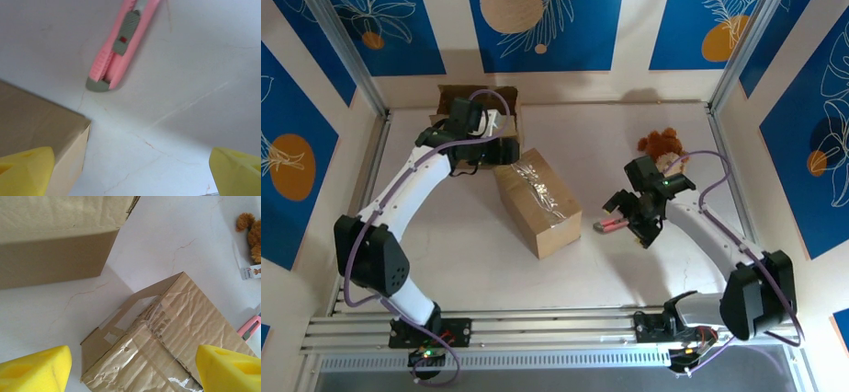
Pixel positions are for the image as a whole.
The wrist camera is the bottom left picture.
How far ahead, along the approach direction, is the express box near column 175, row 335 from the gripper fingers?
Estimated 5 centimetres.

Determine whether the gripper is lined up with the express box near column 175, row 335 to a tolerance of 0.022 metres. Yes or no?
No.

